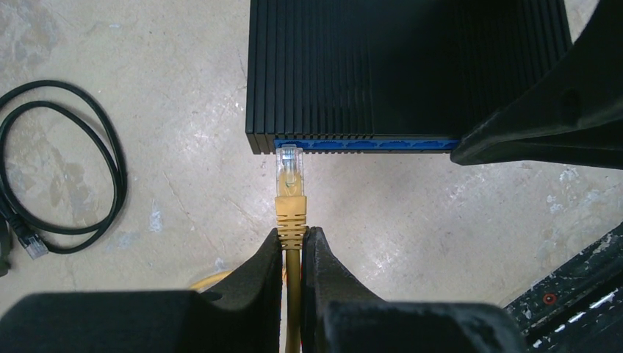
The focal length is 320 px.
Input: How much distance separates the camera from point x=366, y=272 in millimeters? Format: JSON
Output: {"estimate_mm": 257}
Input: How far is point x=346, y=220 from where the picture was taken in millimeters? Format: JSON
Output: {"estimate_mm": 252}
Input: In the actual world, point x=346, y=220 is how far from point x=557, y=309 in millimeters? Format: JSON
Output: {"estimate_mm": 179}
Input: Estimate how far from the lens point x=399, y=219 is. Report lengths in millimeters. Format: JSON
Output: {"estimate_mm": 247}
